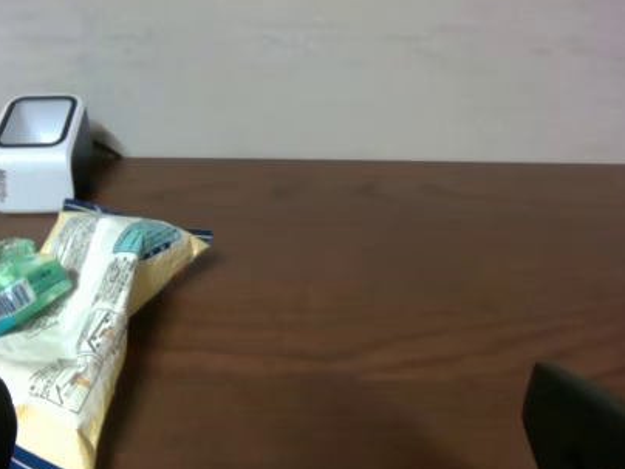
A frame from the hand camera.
[request] teleop check: sideways distance from claw to the packet at (119, 253)? Tell me briefly.
[reply] For the packet at (119, 253): 9.2 centimeters to the left.
[request] Would the gripper still be short of the packet at (119, 253) after advancing 9 centimeters in the direction it points?
[reply] Yes.
